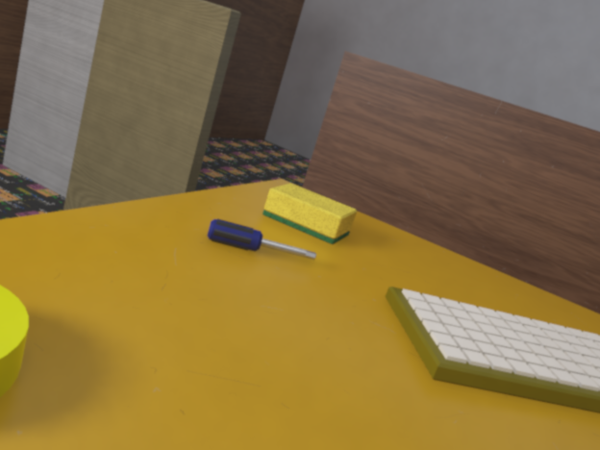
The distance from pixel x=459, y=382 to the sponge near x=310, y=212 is 0.277m.
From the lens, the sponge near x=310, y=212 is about 0.650m away.
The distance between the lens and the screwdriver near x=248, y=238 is 0.542m.
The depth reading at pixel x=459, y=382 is 0.425m.
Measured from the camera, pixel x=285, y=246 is 0.555m away.
